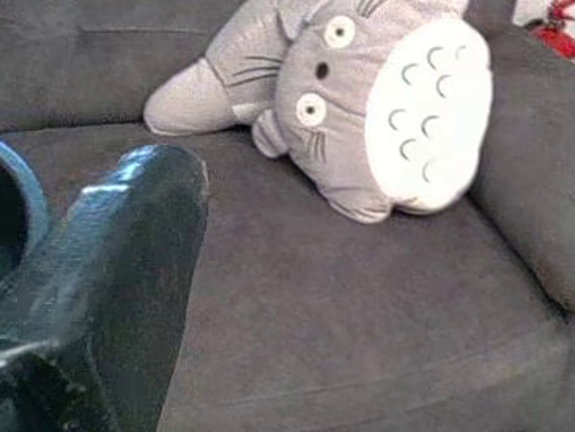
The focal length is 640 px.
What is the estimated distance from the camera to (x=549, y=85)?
2.994 feet

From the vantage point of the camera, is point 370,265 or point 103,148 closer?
point 370,265

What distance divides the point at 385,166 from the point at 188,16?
39.9 cm

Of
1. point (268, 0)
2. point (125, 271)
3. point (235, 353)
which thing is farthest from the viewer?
point (268, 0)

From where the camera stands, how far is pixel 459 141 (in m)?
0.82

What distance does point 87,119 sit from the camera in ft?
3.27

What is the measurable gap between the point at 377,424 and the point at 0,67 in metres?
0.74

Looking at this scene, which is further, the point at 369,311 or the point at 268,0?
the point at 268,0

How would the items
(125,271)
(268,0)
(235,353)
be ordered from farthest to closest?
(268,0)
(235,353)
(125,271)

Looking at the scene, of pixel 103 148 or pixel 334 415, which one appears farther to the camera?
pixel 103 148

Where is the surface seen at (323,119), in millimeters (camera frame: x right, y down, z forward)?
(47, -124, 806)

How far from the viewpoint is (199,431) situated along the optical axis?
2.189ft

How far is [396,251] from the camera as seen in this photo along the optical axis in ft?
2.56

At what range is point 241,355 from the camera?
67.8cm

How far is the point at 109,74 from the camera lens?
971 mm

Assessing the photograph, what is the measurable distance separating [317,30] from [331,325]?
0.39 meters

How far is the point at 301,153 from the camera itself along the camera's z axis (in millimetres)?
847

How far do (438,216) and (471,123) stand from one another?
132 mm

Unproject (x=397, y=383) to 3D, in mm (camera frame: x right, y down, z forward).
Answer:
(125, 189, 719)

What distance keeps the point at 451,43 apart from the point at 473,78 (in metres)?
0.06

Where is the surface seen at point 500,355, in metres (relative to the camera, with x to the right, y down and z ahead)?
(0.248, 0.162, 0.734)

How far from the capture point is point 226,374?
669mm
